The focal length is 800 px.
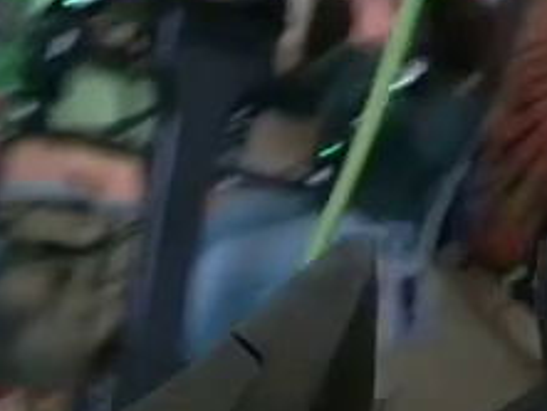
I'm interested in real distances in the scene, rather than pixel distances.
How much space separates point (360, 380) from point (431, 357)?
131.79 inches

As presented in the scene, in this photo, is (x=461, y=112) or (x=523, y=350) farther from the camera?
(x=523, y=350)

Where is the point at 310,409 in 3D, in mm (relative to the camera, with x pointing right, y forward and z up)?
(3, 63, -16)

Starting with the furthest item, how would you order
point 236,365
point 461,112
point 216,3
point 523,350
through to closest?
point 523,350, point 461,112, point 216,3, point 236,365

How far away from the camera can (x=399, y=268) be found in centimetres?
214.4

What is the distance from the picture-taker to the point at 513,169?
384.7 centimetres

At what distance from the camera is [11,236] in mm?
2509

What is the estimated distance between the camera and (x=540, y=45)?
375.8cm

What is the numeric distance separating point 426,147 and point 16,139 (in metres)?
0.995

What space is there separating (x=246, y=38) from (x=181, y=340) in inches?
8.10

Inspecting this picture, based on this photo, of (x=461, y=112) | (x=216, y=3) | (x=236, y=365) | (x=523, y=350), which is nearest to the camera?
(x=236, y=365)

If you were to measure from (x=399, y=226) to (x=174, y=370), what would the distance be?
5.350 feet

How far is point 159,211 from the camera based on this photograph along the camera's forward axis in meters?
0.538

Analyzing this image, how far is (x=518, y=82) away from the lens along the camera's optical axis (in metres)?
3.893

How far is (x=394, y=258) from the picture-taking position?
213.7cm

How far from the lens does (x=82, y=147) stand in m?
1.658

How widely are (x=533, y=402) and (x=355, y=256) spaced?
0.566m

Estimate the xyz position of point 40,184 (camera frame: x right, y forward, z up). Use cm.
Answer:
(-42.4, 157.1, 4.3)

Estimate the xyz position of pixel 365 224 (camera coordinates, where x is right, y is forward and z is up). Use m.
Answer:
(0.251, 2.153, -0.048)

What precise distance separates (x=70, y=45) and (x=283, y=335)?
7.036 ft

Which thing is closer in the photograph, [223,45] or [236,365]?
[236,365]

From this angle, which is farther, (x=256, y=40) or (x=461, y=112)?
(x=461, y=112)

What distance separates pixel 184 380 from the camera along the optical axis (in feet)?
0.228
